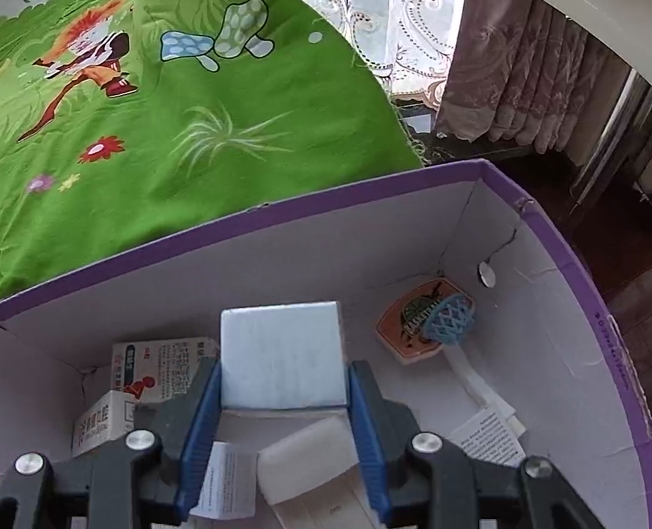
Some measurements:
Seen from the camera, the spot at pixel (x=286, y=34) lies at a depth of 234 millimetres.
In terms of distance to the camera, between the spot at pixel (x=463, y=15) and the spot at pixel (x=475, y=406) the larger belongs to the spot at pixel (x=463, y=15).
The z-distance from the camera to the spot at pixel (x=455, y=362) is 246 millimetres.
From where the picture was taken, the spot at pixel (x=201, y=39) is about 259 millimetres away.
The image puts the spot at pixel (x=166, y=196) at a depth of 193 millimetres.
From where the picture was taken, the spot at pixel (x=222, y=105) is about 218 millimetres away.
In the real scene, the spot at pixel (x=463, y=15) and the spot at pixel (x=475, y=406) are separated by 766 millimetres, point to point.
